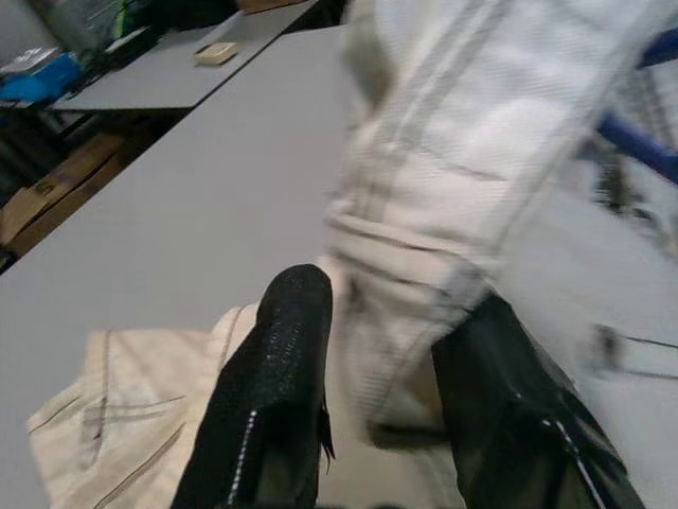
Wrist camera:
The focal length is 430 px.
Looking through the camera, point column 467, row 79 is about seven centimetres away.
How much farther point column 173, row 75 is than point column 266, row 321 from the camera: seventy-five centimetres.
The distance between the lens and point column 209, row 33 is ninety centimetres.
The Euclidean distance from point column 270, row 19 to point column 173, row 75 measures twenty-two centimetres.
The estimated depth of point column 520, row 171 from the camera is seven centimetres.
